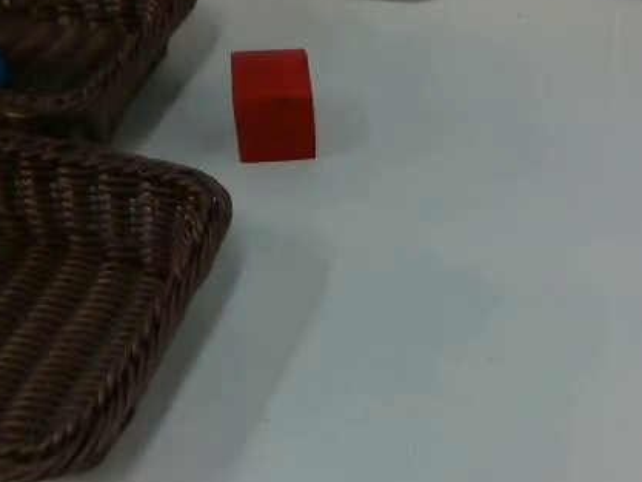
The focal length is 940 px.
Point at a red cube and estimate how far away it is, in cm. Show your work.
Location: (271, 80)
Edges: (269, 52), (278, 161)
Apparent size = √((278 - 269)² + (161 - 52)²) = 109 px
Actual size ≈ 6.6 cm
Distance = focal length · actual size / apparent size = 940 · 6.6 / 109 = 56.9 cm
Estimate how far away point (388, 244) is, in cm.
55.0
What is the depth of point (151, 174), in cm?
49.1
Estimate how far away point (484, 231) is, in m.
0.556
